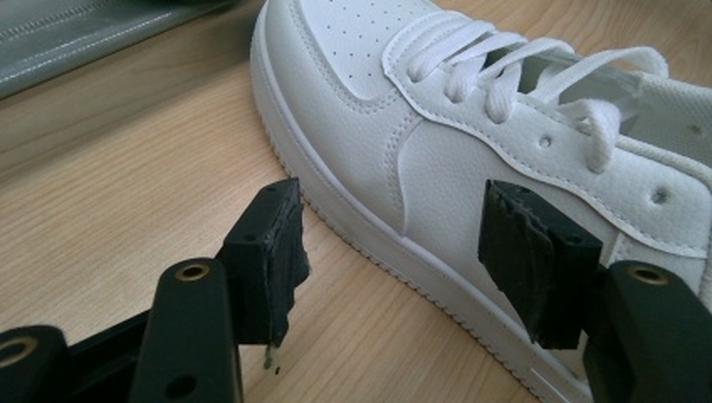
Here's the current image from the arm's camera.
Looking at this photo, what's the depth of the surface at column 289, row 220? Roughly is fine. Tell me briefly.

4 inches, roughly.

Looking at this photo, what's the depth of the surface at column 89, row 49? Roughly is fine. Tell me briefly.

7 inches, roughly.

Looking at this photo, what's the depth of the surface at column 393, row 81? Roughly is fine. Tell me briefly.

5 inches, roughly.

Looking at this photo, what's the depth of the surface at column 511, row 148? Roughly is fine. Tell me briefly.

4 inches, roughly.

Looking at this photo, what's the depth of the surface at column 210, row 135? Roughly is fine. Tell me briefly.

7 inches, roughly.

